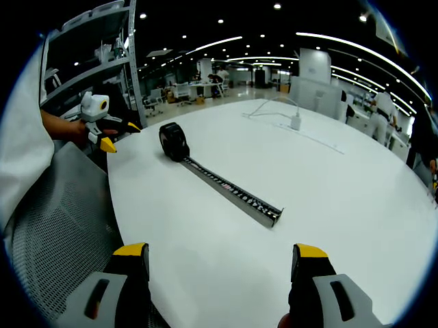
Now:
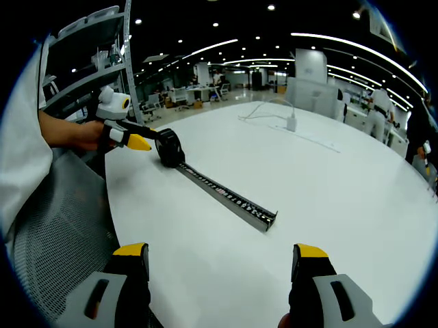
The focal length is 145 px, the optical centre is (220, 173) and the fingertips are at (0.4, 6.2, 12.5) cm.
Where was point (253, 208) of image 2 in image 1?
[259, 204]
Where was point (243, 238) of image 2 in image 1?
[248, 233]
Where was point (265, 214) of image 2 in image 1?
[271, 210]
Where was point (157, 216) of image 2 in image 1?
[161, 211]
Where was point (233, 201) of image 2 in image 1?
[239, 197]
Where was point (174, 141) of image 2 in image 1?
[179, 135]
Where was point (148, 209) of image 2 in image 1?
[151, 203]
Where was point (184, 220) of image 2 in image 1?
[189, 215]
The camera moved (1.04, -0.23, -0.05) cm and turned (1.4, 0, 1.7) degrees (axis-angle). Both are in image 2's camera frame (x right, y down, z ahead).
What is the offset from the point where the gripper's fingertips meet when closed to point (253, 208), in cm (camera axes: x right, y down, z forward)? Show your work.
Match in image 1: (259, 204)
Lens distortion: small
With the camera's turn undone = (259, 204) rotated by (-1.4, 0, -1.7) degrees = (260, 207)
Shift in x = 260 - 253 = 7 px, too small to triangulate
Depth ~ 20.6 cm
Right of the camera ~ 4.9 cm
Down from the camera ~ 5.1 cm
From the fingertips = (right, down, depth) - fingertips = (4.9, 5.1, 20.6) - (0.4, 6.2, 12.5) = (4.5, -1.1, 8.1) cm
Between the fingers? no
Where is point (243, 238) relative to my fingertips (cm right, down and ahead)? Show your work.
Match in image 1: (248, 233)
Lens distortion: small
With the camera's turn undone = (248, 233) rotated by (-1.4, 0, -1.7) degrees = (250, 236)
Shift in x = 250 - 243 = 7 px, too small to triangulate
Depth ~ 17.7 cm
Right of the camera ~ 3.0 cm
Down from the camera ~ 8.5 cm
From the fingertips = (right, down, depth) - fingertips = (3.0, 8.5, 17.7) - (0.4, 6.2, 12.5) = (2.6, 2.3, 5.2) cm
Between the fingers? no
